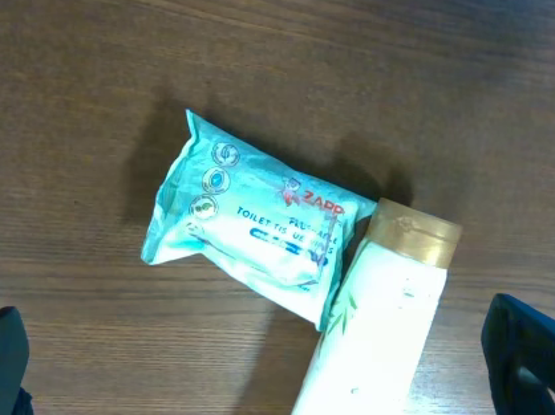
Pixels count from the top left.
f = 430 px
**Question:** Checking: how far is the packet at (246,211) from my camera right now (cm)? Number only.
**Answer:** 22.0

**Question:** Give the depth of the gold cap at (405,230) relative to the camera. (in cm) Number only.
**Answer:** 22.9

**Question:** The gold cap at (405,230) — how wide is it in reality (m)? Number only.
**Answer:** 0.024

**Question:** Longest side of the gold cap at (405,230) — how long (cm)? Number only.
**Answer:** 4.6

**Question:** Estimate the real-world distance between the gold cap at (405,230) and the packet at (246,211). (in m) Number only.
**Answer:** 0.086

